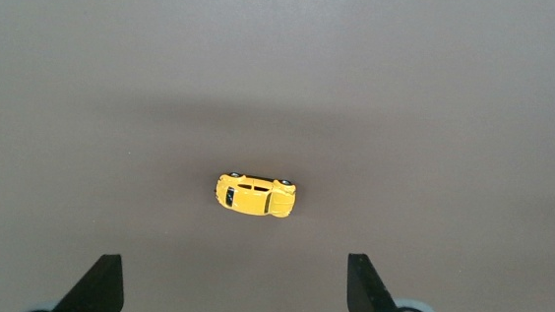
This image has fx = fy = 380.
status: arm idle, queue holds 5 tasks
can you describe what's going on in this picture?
a small yellow toy car sits on a plain grayish-brown surface. two dark gripper fingers poke in from the bottom edge, and there's nothing else on the surface.

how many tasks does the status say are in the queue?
the queue holds 5 tasks.

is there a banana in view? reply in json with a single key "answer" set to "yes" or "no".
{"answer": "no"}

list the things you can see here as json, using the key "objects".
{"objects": ["toy car", "gripper fingers", "flat surface"]}

Along the line the hand is pointing, how far ahead of the fingertips does the car near (x=255, y=196) lie, in cm? A rough figure will do.
32 centimeters

